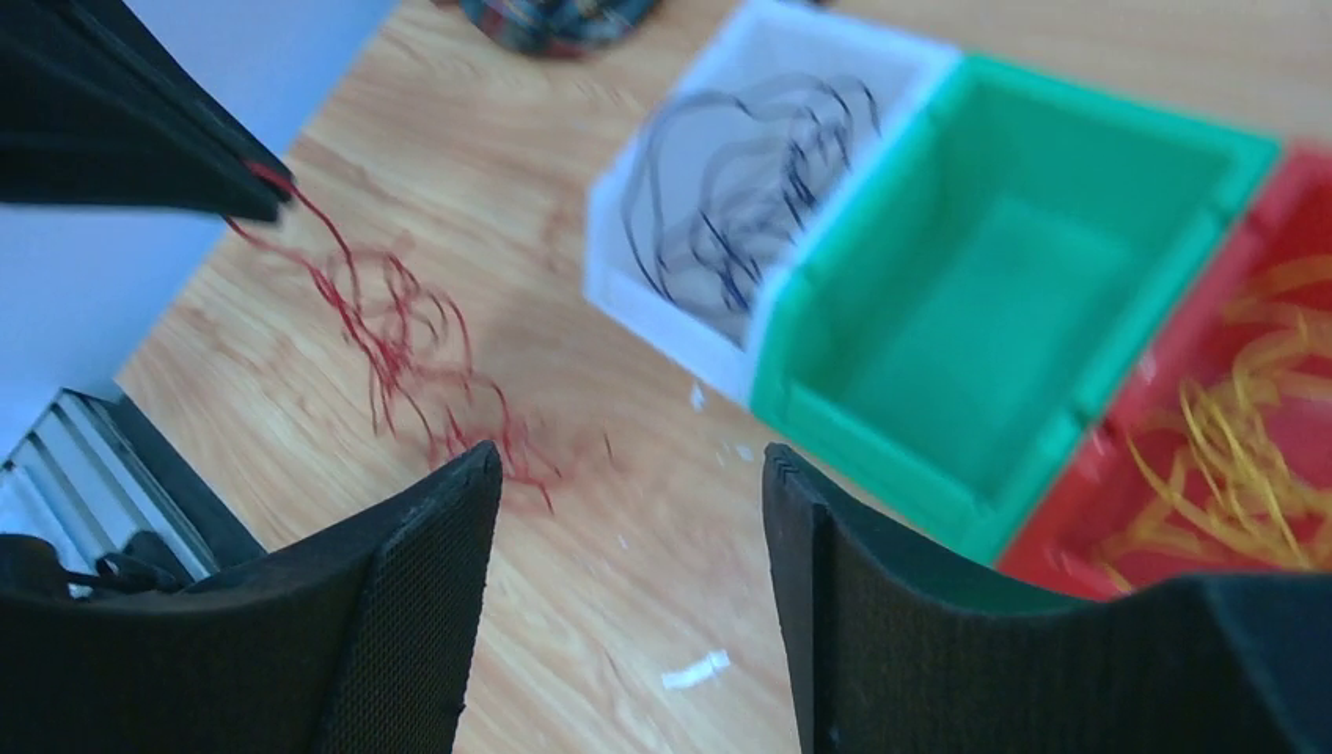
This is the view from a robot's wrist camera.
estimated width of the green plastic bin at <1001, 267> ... 12.3 cm
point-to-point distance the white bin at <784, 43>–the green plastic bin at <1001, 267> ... 15.9 cm
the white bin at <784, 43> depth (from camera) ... 35.0 cm
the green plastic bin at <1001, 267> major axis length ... 18.3 cm
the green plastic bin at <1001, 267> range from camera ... 33.2 cm
